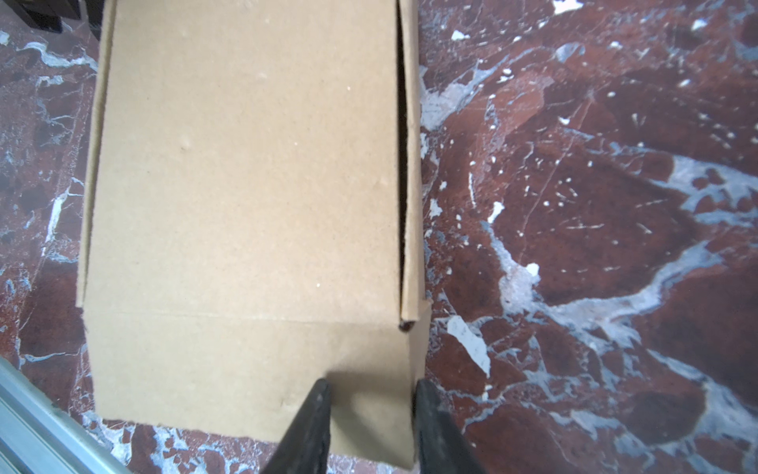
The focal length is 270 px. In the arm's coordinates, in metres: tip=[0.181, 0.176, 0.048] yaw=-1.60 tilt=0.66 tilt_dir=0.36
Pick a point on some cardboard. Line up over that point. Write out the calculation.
Cardboard: pixel (251, 264)
Where the gripper would land: (366, 392)
Offset right in the picture ≈ -0.042 m
Offset up in the picture ≈ 0.043 m
Picture right, in the arm's axes = (cos(yaw), sin(yaw)) = (cos(-1.60), sin(-1.60)) = (-0.029, -1.000)
Picture up, in the arm's axes = (-sin(yaw), cos(yaw)) = (1.000, -0.029)
Move = offset right · picture right + offset up · picture up = -0.042 · (-0.029, -1.000) + 0.043 · (1.000, -0.029) = (0.044, 0.041) m
New position = tip + move = (0.181, 0.176) + (0.044, 0.041) = (0.225, 0.217) m
Distance to move = √(0.044² + 0.041²) = 0.060 m
Already lined up (within 0.02 m)? 0.060 ≥ 0.02, so no
